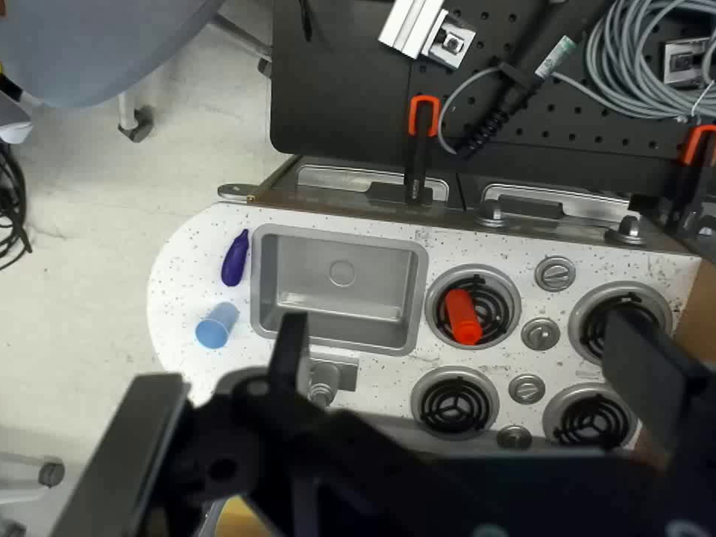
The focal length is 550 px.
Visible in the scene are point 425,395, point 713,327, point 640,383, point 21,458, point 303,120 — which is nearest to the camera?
point 640,383

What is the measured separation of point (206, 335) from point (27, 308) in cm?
109.4

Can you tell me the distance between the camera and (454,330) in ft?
2.330

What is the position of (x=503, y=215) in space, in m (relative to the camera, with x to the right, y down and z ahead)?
(0.210, -0.076, 0.785)

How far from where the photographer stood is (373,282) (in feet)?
2.791

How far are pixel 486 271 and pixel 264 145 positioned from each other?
72.9cm

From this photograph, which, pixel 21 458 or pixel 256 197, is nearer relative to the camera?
pixel 256 197

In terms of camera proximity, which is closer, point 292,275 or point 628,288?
point 628,288

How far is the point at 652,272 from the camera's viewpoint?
0.720 meters

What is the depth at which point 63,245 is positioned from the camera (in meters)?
1.477

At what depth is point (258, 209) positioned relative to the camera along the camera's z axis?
2.503 feet

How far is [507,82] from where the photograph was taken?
525mm

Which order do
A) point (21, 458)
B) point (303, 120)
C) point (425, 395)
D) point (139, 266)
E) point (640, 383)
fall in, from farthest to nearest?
point (21, 458) → point (139, 266) → point (425, 395) → point (303, 120) → point (640, 383)

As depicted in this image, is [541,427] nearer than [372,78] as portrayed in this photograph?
No

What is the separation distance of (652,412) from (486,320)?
0.661 metres

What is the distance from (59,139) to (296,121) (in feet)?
3.388

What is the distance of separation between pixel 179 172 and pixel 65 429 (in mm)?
987

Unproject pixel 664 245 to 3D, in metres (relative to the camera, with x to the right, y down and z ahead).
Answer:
(0.411, -0.032, 0.729)

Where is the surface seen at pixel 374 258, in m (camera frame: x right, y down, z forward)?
(0.026, -0.015, 0.835)

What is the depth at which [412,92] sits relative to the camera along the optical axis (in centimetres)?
54.7

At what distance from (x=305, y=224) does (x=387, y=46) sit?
298mm

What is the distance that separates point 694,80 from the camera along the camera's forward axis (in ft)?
1.604

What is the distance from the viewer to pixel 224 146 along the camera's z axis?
1.302m
